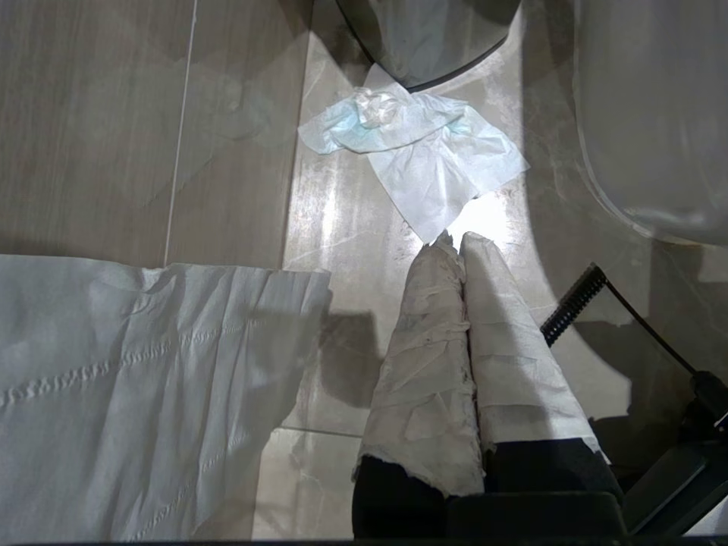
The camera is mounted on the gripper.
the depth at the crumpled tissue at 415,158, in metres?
I'd say 0.603 m.
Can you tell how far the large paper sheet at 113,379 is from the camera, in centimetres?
Roughly 12.2 cm.
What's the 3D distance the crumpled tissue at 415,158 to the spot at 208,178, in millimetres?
Estimated: 278 mm.
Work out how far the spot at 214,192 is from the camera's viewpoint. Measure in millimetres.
426 mm from the camera.
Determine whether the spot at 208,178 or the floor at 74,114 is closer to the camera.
The floor at 74,114 is the nearer one.
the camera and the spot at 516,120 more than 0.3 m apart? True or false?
True.
